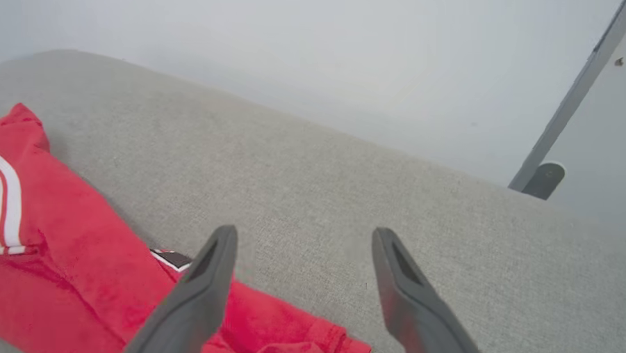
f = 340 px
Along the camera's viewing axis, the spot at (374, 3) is 512 millimetres out.
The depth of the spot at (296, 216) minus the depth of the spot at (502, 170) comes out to -281 millimetres.
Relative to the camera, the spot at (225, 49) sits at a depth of 695 millimetres.
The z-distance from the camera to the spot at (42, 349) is 214 millimetres.
